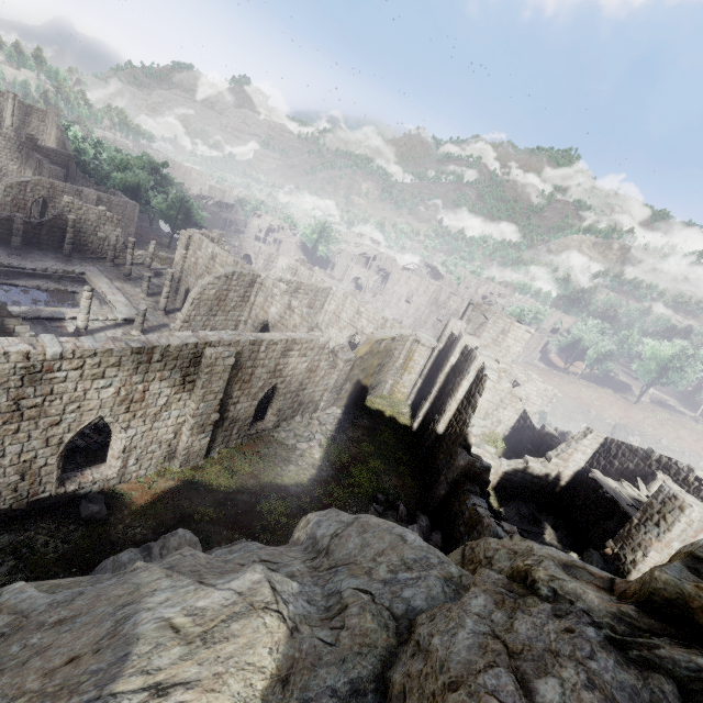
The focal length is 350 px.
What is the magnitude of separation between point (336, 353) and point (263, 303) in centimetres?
809

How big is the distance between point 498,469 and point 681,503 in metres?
11.8

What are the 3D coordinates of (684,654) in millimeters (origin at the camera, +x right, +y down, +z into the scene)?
(2630, 2388, 2773)

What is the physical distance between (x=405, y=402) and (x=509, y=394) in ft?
30.2

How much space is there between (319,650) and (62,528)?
13184 millimetres

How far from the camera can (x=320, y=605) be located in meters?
4.30

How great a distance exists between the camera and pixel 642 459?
63.4 ft

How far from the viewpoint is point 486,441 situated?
3055 centimetres

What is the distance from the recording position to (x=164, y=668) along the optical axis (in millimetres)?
3119

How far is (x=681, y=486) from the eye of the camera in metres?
16.9

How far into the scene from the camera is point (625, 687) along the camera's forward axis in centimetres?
269

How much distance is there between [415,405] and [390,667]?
27623 mm

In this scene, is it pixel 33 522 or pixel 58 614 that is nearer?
pixel 58 614

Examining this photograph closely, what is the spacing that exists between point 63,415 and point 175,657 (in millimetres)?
10964

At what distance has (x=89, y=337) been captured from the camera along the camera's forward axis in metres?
11.1

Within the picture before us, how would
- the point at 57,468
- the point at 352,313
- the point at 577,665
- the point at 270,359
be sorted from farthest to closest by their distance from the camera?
1. the point at 352,313
2. the point at 270,359
3. the point at 57,468
4. the point at 577,665

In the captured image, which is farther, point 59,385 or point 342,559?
point 59,385

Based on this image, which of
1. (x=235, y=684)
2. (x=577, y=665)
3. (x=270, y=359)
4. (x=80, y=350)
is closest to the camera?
(x=577, y=665)

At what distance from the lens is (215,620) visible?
3.64 meters

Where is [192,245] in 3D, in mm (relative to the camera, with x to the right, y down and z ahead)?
(-14217, -9495, 31484)

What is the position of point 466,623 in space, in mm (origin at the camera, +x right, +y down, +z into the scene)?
(1105, 2618, 3385)

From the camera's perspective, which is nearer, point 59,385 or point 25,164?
point 59,385

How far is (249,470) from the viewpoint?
1750 cm
